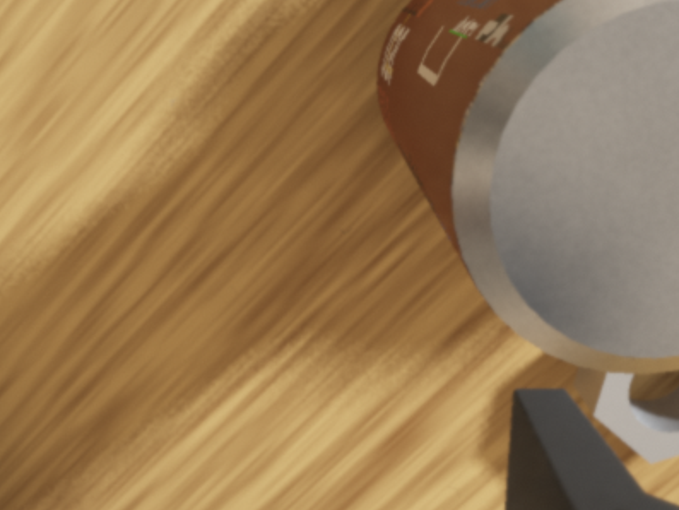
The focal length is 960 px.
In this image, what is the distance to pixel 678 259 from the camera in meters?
0.124

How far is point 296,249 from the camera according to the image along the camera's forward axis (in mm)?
261

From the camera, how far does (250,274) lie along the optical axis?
26.2 centimetres

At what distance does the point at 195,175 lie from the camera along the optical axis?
0.254 meters

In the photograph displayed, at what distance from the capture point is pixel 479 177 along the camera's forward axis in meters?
0.121

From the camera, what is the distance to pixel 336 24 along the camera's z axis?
0.245 m

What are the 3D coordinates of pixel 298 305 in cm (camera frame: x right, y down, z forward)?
(-1.1, 1.4, 26.5)

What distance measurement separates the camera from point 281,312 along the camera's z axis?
26.5cm

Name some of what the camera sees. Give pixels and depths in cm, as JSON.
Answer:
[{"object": "nut", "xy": [678, 411], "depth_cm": 26.7}, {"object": "can", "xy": [626, 151], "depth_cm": 12.0}]

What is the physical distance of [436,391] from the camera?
0.899 feet

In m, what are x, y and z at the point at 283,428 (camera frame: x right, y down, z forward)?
(-0.016, 0.050, 0.275)
